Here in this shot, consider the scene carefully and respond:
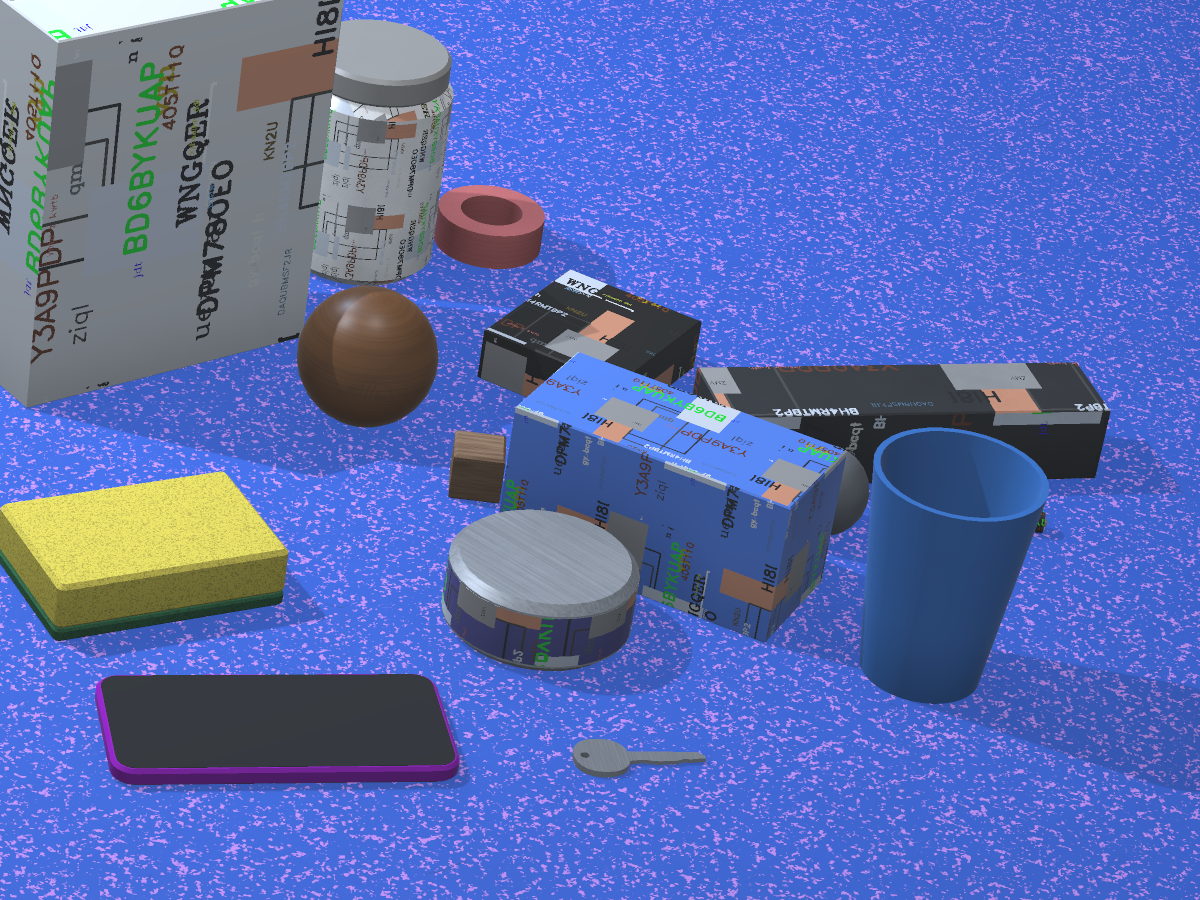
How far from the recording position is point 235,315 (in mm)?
2081

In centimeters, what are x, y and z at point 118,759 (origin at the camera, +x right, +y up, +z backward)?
(-19.8, -12.7, -178.0)

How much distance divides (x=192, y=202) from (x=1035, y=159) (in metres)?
0.577

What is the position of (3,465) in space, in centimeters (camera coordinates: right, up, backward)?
(-27.2, -0.7, -197.8)

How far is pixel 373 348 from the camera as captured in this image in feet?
6.596

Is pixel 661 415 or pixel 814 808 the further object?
pixel 661 415

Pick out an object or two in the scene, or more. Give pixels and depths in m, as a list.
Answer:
- ball [367,356]: 2.010 m
- box [681,490]: 1.926 m

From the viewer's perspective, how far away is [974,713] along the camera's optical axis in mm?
1915

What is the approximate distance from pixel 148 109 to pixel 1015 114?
0.647m

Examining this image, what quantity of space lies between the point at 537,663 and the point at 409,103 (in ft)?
1.171

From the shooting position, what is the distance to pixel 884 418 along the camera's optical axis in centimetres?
205.6

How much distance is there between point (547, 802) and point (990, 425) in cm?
37.2

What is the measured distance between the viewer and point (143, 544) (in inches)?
74.19

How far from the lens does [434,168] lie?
2.153 meters

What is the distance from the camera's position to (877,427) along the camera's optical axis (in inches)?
81.01

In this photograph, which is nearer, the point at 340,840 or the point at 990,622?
the point at 340,840

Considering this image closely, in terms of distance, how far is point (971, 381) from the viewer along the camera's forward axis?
2094mm
